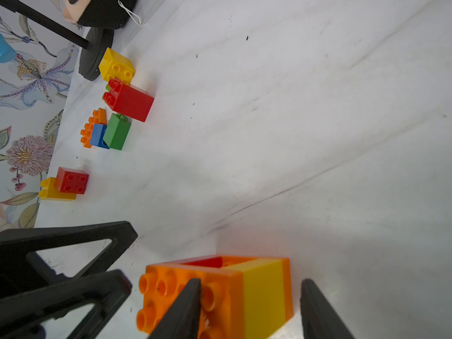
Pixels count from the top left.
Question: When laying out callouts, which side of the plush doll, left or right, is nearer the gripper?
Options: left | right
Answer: right

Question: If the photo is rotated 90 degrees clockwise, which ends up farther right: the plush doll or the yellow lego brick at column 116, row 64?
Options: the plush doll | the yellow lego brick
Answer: the plush doll

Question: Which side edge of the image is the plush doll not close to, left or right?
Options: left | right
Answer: right

